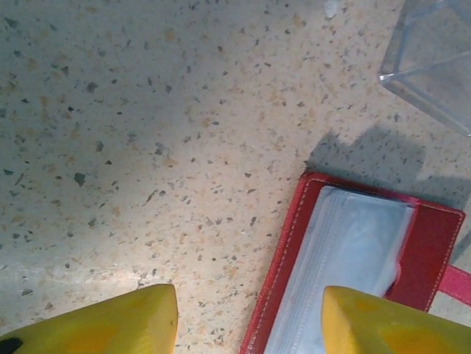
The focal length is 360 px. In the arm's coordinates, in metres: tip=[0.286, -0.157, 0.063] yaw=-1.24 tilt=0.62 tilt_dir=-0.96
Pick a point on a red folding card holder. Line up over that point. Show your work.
Red folding card holder: at (425, 274)
Spot straight below the gripper: (169, 228)
Gap right in the image ~ 0.174 m
Gap up in the image ~ -0.079 m
Image right, in the arm's axes = (cos(yaw), sin(yaw)) = (cos(-1.24), sin(-1.24)) = (0.325, -0.946)
Image up, in the arm's axes = (-sin(yaw), cos(yaw)) = (0.946, 0.325)
Move = gap right * image right + gap up * image up = 0.174 * (0.325, -0.946) + (-0.079) * (0.946, 0.325) = (-0.018, -0.190) m
Goal = tip + move = (0.286, -0.157) + (-0.018, -0.190) = (0.268, -0.347) m
Length of the move = sqrt((-0.018)**2 + (-0.190)**2) = 0.191 m
Lined up already (within 0.02 m)? 0.191 >= 0.02, so no
